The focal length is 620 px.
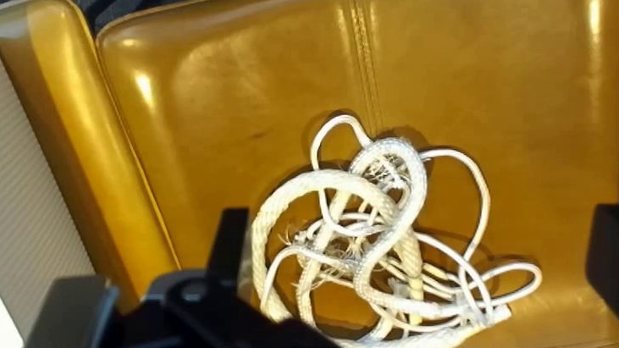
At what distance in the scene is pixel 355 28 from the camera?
528mm

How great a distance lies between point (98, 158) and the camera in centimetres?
56.8

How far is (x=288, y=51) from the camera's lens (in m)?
0.535

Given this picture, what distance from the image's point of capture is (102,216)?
0.594 m

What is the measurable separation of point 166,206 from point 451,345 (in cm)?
32.2

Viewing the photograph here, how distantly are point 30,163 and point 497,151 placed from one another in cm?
42.2

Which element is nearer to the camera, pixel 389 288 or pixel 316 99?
pixel 316 99

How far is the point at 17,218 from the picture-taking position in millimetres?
517

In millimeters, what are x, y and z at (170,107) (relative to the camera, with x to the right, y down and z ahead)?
(-123, -59, 549)

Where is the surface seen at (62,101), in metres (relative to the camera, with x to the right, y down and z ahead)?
(-0.217, -0.064, 0.544)

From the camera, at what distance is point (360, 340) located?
650 millimetres

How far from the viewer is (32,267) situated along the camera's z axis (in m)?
0.526

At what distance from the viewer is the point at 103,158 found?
0.568 meters

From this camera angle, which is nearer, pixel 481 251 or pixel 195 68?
pixel 195 68

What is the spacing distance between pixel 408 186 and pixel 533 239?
0.144m

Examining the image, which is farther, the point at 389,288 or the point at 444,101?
the point at 389,288

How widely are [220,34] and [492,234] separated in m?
0.326
